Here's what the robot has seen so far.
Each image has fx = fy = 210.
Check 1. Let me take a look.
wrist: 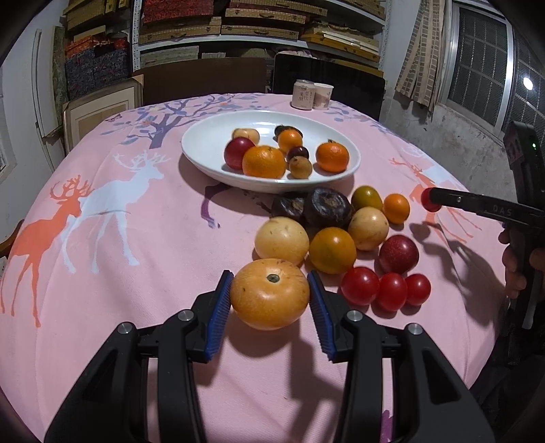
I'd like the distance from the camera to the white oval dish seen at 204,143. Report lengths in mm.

Roughly 290mm

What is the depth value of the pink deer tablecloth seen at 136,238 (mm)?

Roughly 161mm

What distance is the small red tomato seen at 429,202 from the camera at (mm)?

Roughly 187mm

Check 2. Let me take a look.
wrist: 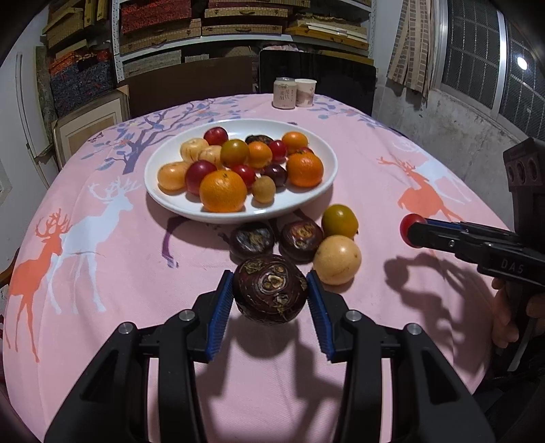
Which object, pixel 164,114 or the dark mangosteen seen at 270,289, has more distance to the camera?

Pixel 164,114

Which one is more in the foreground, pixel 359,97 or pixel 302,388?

Pixel 302,388

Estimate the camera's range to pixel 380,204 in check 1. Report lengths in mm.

Roughly 206mm

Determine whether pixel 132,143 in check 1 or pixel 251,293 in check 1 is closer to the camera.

Pixel 251,293 in check 1

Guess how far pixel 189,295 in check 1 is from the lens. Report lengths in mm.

Roughly 139mm

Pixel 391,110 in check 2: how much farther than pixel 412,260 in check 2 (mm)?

Roughly 1166mm

